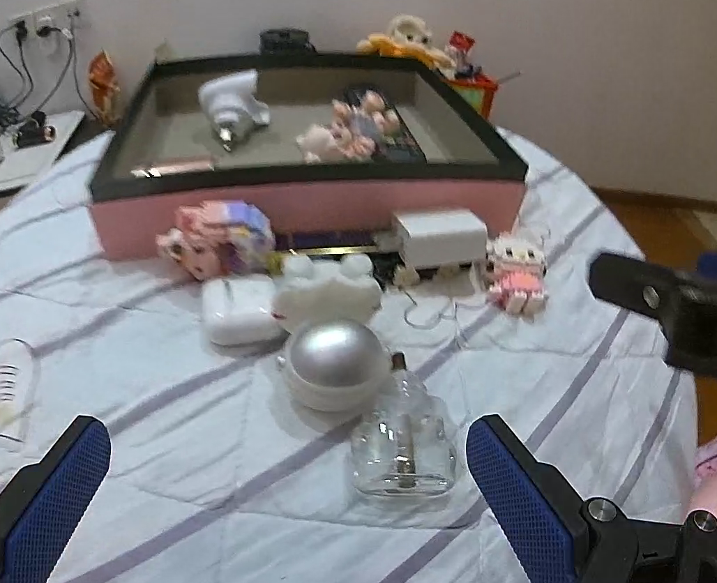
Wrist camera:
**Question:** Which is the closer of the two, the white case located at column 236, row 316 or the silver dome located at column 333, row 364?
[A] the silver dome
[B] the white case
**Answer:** A

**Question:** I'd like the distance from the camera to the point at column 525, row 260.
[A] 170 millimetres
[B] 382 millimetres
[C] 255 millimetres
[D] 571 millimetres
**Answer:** C

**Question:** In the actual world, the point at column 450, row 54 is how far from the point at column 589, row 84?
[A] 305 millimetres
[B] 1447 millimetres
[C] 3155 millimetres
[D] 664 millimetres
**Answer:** D

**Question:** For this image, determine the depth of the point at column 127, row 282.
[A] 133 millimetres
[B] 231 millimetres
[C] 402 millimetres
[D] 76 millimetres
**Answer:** B

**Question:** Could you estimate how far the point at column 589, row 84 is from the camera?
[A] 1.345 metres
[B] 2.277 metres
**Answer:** A

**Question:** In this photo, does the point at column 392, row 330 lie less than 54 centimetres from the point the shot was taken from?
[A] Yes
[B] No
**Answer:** A

